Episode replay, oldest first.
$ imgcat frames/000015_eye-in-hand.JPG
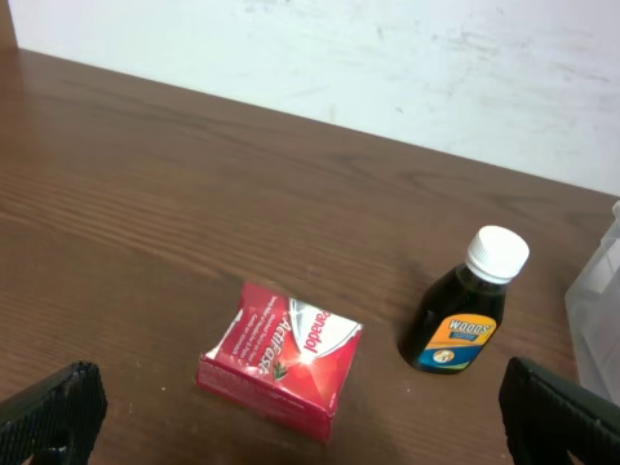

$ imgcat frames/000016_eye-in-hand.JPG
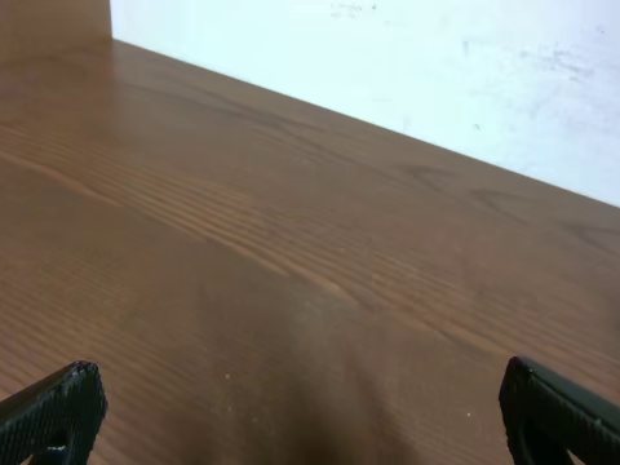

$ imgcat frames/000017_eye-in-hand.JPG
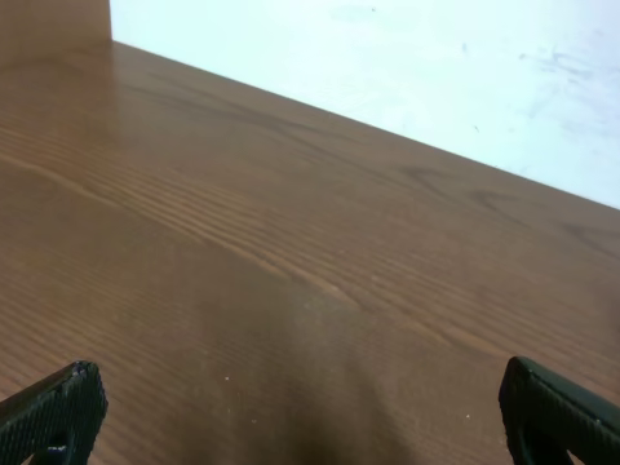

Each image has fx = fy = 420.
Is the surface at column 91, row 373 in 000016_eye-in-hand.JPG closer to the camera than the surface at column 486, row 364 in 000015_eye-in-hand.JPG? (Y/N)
Y
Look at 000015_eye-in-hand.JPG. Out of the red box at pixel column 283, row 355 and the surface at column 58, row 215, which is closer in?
The red box at pixel column 283, row 355
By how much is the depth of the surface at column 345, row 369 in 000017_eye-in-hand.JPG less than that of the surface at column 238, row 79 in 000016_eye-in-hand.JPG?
36.5 centimeters
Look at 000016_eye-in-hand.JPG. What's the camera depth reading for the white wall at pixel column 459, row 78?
54.7 centimeters
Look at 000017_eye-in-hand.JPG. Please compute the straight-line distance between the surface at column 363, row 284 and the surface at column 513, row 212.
25.4 centimeters
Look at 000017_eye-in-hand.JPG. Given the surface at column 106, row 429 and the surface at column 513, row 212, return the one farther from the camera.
The surface at column 513, row 212
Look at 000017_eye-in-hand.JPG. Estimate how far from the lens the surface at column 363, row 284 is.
35.6 centimeters
